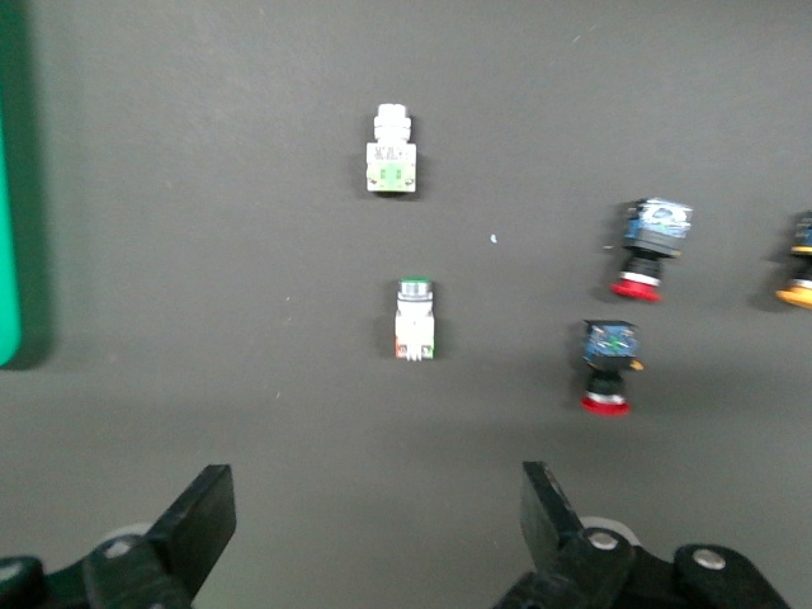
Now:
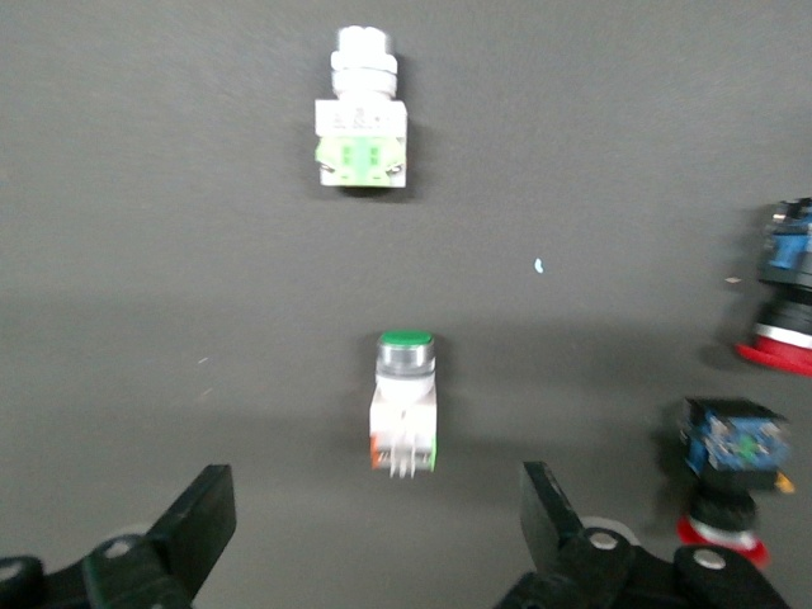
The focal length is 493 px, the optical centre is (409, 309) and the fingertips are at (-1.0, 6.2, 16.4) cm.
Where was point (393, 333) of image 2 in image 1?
[407, 277]
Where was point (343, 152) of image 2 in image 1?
[381, 172]
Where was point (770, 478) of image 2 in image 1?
[629, 361]
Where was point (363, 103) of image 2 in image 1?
[392, 144]
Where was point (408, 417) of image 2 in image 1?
[417, 324]
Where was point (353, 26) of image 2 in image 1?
[387, 103]
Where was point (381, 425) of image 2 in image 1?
[401, 330]
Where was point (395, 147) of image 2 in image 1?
[410, 169]
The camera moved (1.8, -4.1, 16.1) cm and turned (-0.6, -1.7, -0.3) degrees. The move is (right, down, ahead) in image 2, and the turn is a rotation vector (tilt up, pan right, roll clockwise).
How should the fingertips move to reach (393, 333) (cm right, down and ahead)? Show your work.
Match in image 1: (407, 277)
Lens distortion: small
With the camera's turn undone = (407, 277) rotated by (0.6, 1.7, 0.3) degrees = (422, 272)
Parallax in y = 272 - 333 = -61 px
Pixels from centre = 272 - 309 = -37 px
Depth = (focal length · move down - pixels from centre · move ahead) / parallax = (493 · (-4.1) - (-37) · 16.1) / (-61) = (-2021.3 - (-595.7)) / (-61) = -1425.6 / (-61) = 23.4 cm
Right of the camera = (x - centre x) · depth / focal length = (393 - 409) · 23.4 / 493 = -0.8 cm
Down from the camera = (y - centre y) · depth / focal length = (333 - 309) · 23.4 / 493 = 1.1 cm
Offset = (right, down, depth) - fingertips = (-0.8, 1.1, 23.4) - (-1.0, 6.2, 16.4) = (0.2, -5.1, 7.0) cm
Would the fingertips close on that exact spot? no
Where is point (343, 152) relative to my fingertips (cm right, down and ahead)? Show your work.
Match in image 1: (381, 172)
Lens distortion: small
With the camera's turn undone = (381, 172) rotated by (0.6, 1.7, 0.3) degrees = (396, 166)
Parallax in x = 396 - 343 = 53 px
Pixels from centre = 396 - 409 = -13 px
Depth = (focal length · move right - pixels from centre · move ahead) / parallax = (493 · 1.8 - (-13) · 16.1) / 53 = (887.4 - (-209.3)) / 53 = 1096.7 / 53 = 20.7 cm
Right of the camera = (x - centre x) · depth / focal length = (343 - 409) · 20.7 / 493 = -2.8 cm
Down from the camera = (y - centre y) · depth / focal length = (152 - 309) · 20.7 / 493 = -6.6 cm
Offset = (right, down, depth) - fingertips = (-2.8, -6.6, 20.7) - (-1.0, 6.2, 16.4) = (-1.8, -12.8, 4.3) cm
Would the fingertips close on that exact spot? no
